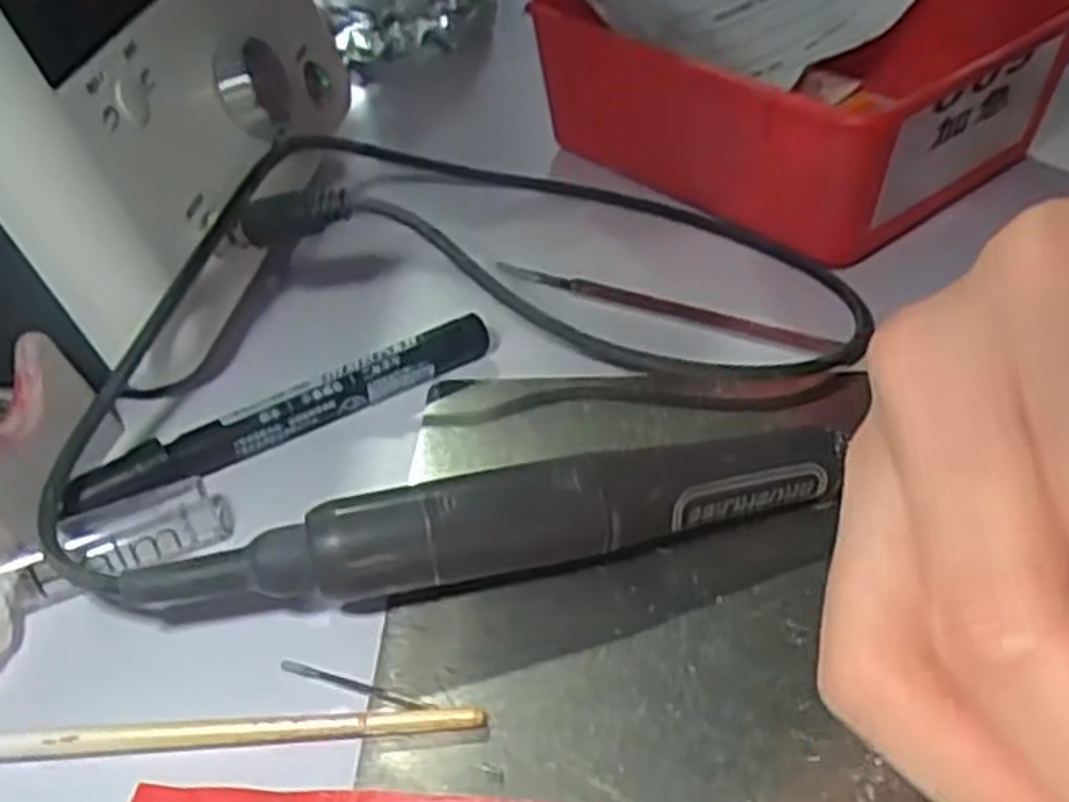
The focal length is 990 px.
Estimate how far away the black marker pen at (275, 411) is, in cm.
31.4
